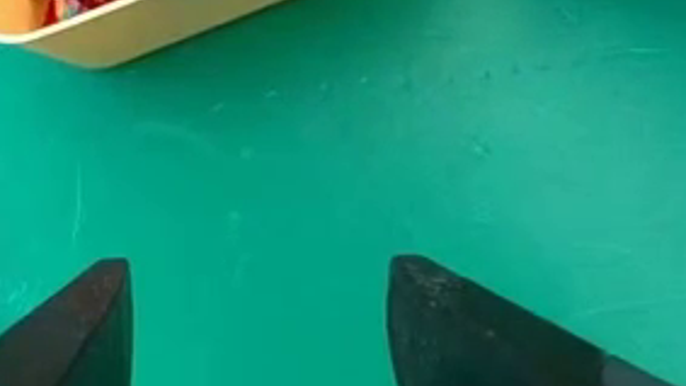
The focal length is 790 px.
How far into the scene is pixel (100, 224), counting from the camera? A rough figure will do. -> 11 inches
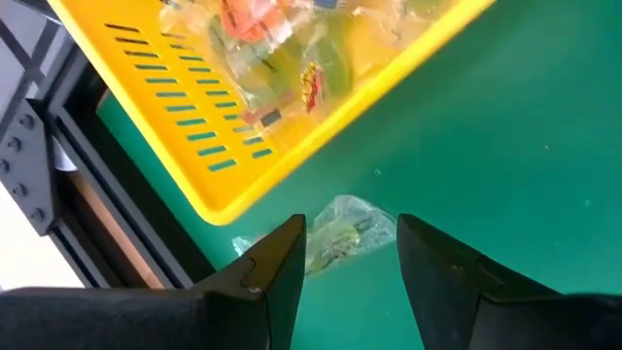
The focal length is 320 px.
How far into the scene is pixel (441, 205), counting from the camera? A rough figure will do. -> 5 inches
